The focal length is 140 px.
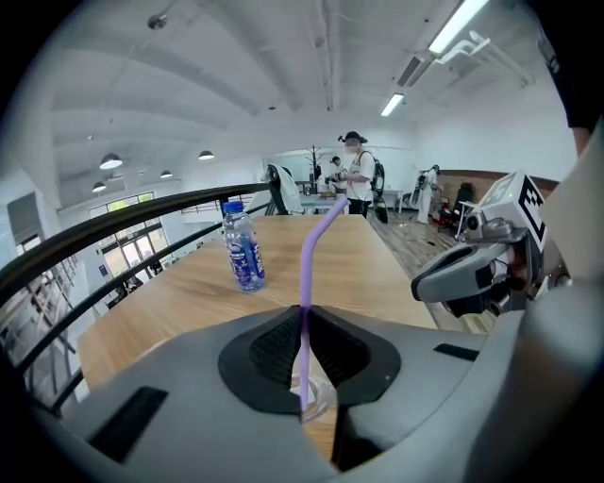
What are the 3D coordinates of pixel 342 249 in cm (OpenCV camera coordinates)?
(14.4, 4.0, 51.0)

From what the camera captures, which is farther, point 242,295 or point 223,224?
point 242,295

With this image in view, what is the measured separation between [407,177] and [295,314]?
5.890 metres

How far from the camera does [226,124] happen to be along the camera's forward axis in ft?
13.667

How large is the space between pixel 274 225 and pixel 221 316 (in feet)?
2.106

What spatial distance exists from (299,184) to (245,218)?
12.362ft

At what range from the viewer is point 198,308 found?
0.270 meters

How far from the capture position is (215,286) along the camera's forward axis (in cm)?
34.7

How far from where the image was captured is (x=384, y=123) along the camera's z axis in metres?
3.633

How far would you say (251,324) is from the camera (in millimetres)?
74

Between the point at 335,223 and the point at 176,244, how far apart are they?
2.852 ft

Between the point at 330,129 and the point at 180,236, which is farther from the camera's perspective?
the point at 180,236

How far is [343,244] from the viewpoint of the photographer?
54.6 cm

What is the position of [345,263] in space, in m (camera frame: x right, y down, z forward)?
(0.132, 0.077, 0.423)

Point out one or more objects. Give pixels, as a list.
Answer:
- cup (319, 394)

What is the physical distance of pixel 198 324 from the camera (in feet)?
0.764

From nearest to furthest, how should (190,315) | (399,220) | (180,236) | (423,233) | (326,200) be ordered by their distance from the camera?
1. (190,315)
2. (326,200)
3. (423,233)
4. (399,220)
5. (180,236)

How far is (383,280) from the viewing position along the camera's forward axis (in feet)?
1.090
